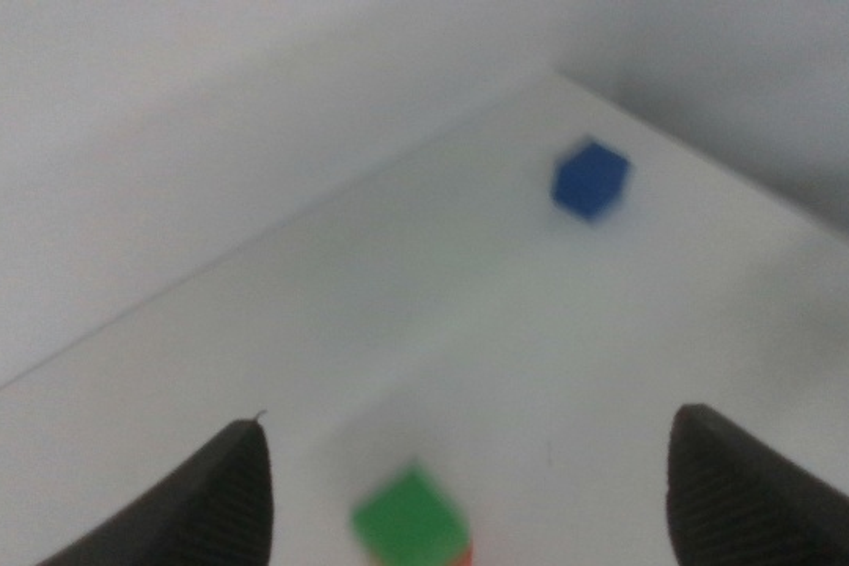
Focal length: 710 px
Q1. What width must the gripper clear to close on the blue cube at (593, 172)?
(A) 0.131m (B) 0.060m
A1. B

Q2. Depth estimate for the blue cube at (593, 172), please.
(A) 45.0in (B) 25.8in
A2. B

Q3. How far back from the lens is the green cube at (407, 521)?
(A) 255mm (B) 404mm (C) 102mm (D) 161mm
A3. B

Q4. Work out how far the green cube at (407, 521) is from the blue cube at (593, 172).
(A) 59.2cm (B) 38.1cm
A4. B

